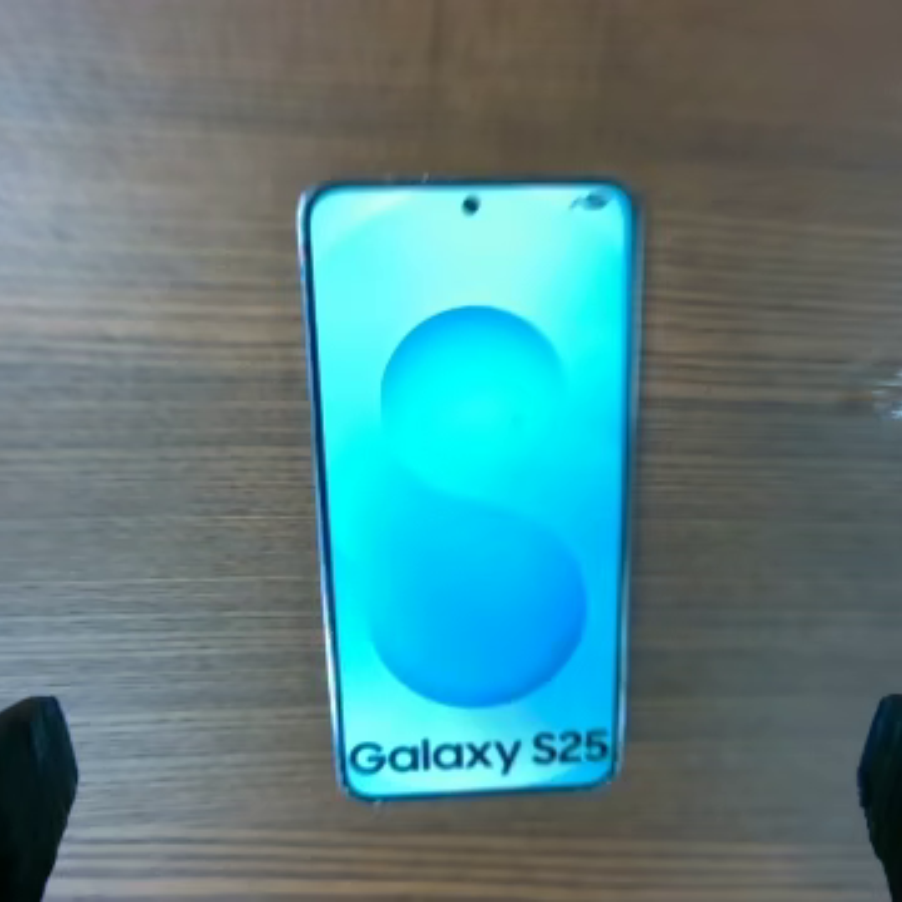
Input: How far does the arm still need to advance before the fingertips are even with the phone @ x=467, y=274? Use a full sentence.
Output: The approach-axis offset between the TCP and the phone @ x=467, y=274 is 0.101m.
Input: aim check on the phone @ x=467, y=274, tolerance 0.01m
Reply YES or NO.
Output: NO
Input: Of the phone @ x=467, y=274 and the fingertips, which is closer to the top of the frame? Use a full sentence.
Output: The phone @ x=467, y=274 is closer to the top edge than the fingertips.
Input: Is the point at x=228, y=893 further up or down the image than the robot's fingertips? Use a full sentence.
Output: The point at x=228, y=893 is further down in the image.
